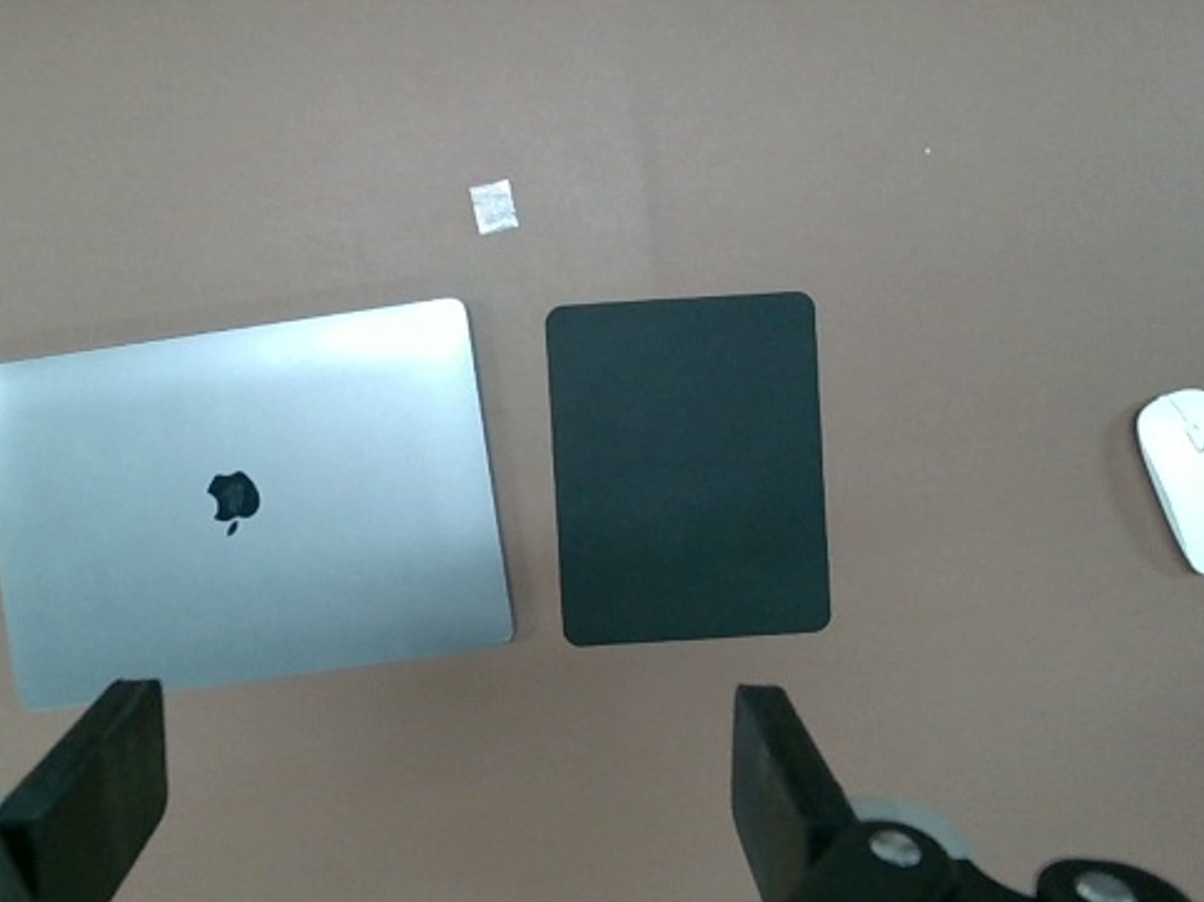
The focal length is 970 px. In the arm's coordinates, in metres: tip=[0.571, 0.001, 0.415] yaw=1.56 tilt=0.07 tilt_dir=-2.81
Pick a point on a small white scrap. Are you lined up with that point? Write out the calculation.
Small white scrap: at (492, 205)
Spot straight below the gripper: (512, 426)
Gap right in the picture: about -0.009 m
Gap up in the picture: about 0.134 m
Picture right, in the arm's axes = (cos(yaw), sin(yaw)) = (cos(1.56), sin(1.56)) = (0.011, 1.000)
Picture up, in the arm's axes = (-sin(yaw), cos(yaw)) = (-1.000, 0.011)
Move = gap right * picture right + gap up * picture up = -0.009 * (0.011, 1.000) + 0.134 * (-1.000, 0.011) = (-0.134, -0.008) m
Goal = tip + move = (0.571, 0.001) + (-0.134, -0.008) = (0.437, -0.007) m
Distance to move = sqrt((-0.134)^2 + (-0.008)^2) = 0.134 m
Lined up (within 0.02 m)? 0.134 >= 0.02, so no
